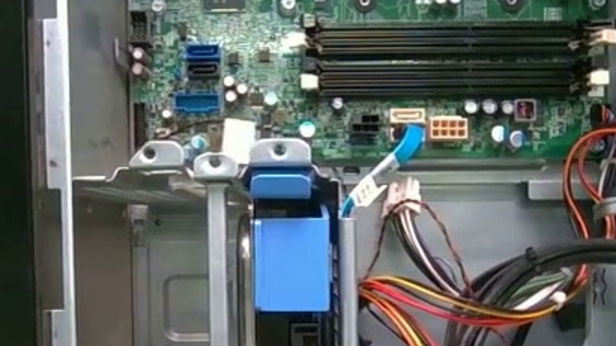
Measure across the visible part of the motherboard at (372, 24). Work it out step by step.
Physical span ≈ 23.7 cm
Edge pixels: (129, 24), (598, 24)
Span in the image = 598 - 129 = 469 px
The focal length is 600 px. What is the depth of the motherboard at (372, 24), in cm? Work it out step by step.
Depth = focal length · physical span / span in the image = 600 · 23.7 / 469 = 30.3 cm
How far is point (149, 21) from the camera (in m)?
0.301
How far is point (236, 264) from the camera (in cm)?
17.7
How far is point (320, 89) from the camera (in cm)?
30.4
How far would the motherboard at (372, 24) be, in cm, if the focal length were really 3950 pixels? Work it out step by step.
Depth = focal length · physical span / span in the image = 3950 · 23.7 / 469 = 199.6 cm
